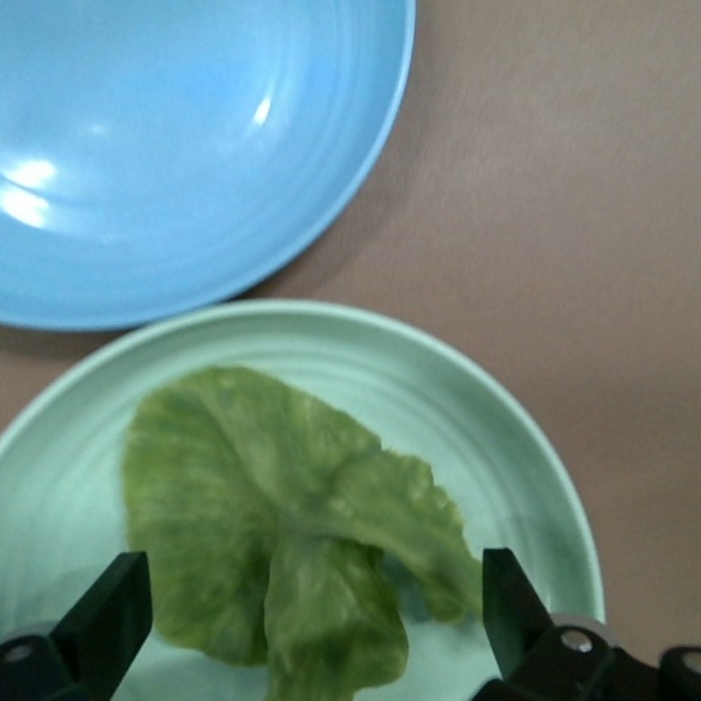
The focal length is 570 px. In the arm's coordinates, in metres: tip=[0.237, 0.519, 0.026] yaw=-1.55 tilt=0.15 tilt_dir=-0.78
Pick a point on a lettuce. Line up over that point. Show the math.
Lettuce: at (279, 511)
Spot straight below the gripper: (318, 558)
Gap right in the image ≈ -0.011 m
Gap up in the image ≈ 0.012 m
Image right, in the arm's axes = (cos(yaw), sin(yaw)) = (cos(-1.55), sin(-1.55)) = (0.021, -1.000)
Image up, in the arm's axes = (-sin(yaw), cos(yaw)) = (1.000, 0.021)
Move = gap right × image right + gap up × image up = -0.011 × (0.021, -1.000) + 0.012 × (1.000, 0.021) = (0.012, 0.011) m
Goal = tip + move = (0.237, 0.519) + (0.012, 0.011) = (0.249, 0.530) m
Distance to move = √(0.012² + 0.011²) = 0.016 m
Already lined up (within 0.02 m)? 0.016 < 0.02, so yes
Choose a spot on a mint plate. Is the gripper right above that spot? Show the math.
Mint plate: at (46, 482)
Spot straight below the gripper: (318, 558)
Gap right in the image ≈ -0.082 m
Gap up in the image ≈ 0.021 m
Image right, in the arm's axes = (cos(yaw), sin(yaw)) = (cos(-1.55), sin(-1.55)) = (0.021, -1.000)
Image up, in the arm's axes = (-sin(yaw), cos(yaw)) = (1.000, 0.021)
Move = gap right × image right + gap up × image up = -0.082 × (0.021, -1.000) + 0.021 × (1.000, 0.021) = (0.019, 0.082) m
Goal = tip + move = (0.237, 0.519) + (0.019, 0.082) = (0.256, 0.601) m
Distance to move = √(0.019² + 0.082²) = 0.084 m
Lined up (within 0.02 m)? 0.084 ≥ 0.02, so no
